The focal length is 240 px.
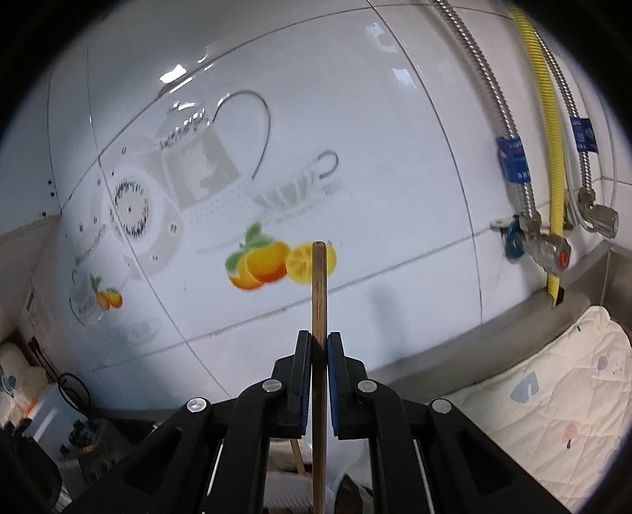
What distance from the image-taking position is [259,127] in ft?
0.56

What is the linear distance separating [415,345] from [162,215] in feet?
0.97

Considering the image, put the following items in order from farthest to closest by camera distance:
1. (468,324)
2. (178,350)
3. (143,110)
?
(178,350) → (468,324) → (143,110)

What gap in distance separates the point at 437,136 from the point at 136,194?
29.2 centimetres

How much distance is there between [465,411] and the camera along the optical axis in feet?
0.70

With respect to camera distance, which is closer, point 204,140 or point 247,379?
point 204,140

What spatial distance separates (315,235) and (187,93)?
7.27 inches

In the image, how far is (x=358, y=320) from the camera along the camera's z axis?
9.08 inches

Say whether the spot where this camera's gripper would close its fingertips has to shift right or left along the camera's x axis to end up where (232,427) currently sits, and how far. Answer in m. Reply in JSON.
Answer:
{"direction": "left", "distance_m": 0.026}

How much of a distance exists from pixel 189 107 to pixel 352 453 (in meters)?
0.32

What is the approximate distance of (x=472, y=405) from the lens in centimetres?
21.3

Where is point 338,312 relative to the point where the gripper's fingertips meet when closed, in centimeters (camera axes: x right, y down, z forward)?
(1.9, 0.1, 9.9)

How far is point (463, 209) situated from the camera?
0.618 ft

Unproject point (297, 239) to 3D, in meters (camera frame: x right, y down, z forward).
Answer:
(-0.017, -0.028, 0.204)

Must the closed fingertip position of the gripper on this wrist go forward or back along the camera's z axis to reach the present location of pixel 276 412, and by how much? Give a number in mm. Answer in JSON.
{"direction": "back", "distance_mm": 58}

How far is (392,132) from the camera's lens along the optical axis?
16.8 centimetres

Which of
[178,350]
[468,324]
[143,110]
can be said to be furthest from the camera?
[178,350]

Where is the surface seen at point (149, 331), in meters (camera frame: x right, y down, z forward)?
(-0.213, 0.074, 0.247)

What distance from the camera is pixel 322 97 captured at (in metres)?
0.16

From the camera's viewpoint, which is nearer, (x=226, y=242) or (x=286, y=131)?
(x=286, y=131)

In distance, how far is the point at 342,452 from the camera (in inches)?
5.76

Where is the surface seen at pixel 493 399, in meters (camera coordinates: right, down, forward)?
(0.212, 0.152, 0.205)

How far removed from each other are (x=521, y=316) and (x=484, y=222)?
126 millimetres

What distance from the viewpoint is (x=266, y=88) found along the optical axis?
156mm

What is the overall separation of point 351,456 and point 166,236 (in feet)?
0.83

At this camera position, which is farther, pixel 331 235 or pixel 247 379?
pixel 247 379

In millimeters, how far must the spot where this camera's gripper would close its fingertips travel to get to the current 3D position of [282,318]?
109
